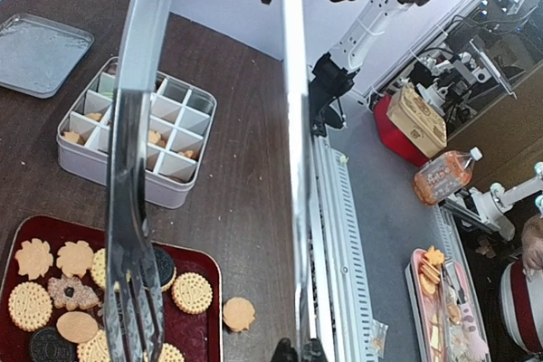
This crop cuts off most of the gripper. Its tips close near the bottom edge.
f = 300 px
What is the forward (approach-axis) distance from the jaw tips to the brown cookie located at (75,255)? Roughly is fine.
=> To be level with the brown cookie located at (75,255), the gripper must still advance 0.14m.
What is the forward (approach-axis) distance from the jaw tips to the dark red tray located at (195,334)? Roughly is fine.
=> To be level with the dark red tray located at (195,334), the gripper must still advance 0.15m.
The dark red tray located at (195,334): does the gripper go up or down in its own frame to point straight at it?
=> In gripper coordinates, pointing straight at the dark red tray located at (195,334) requires the gripper to move down.
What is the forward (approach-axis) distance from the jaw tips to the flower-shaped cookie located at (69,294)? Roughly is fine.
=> To be level with the flower-shaped cookie located at (69,294), the gripper must still advance 0.11m.
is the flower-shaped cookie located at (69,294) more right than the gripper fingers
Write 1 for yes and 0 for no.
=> 0
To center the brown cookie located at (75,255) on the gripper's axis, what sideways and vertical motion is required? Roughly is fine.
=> The in-plane displacement from the gripper axis to the brown cookie located at (75,255) amounts to 0.23m left and 0.08m down.
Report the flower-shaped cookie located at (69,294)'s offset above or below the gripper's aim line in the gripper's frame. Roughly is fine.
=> The gripper's vertical error to the flower-shaped cookie located at (69,294), expressed in its own frame, is 0.10m down.
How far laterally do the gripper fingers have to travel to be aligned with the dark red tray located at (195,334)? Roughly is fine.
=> The left-right offset of the dark red tray located at (195,334) with respect to the end effector is 0.11m left.
